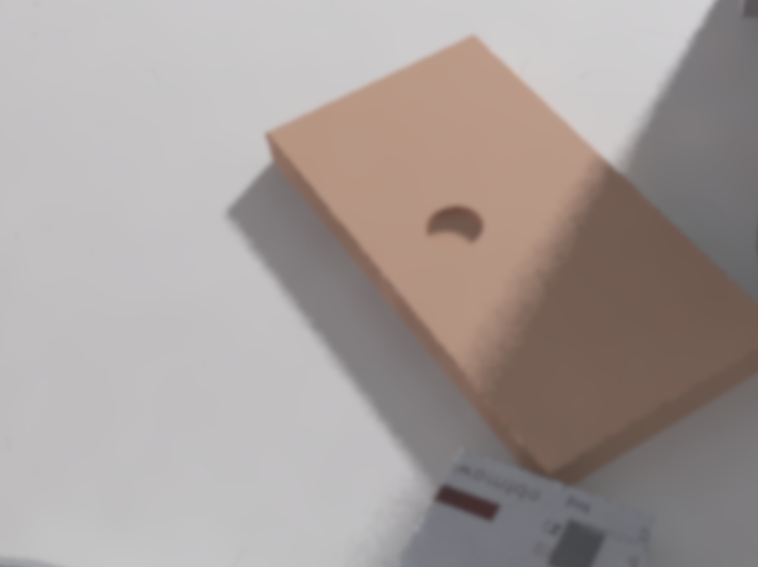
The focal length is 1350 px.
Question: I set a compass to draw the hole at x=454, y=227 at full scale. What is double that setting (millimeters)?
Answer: 14 millimeters

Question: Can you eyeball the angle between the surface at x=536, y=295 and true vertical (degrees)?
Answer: 90 deg

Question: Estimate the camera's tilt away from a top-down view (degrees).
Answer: 41 deg

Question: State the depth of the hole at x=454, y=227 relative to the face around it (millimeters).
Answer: 3 millimeters

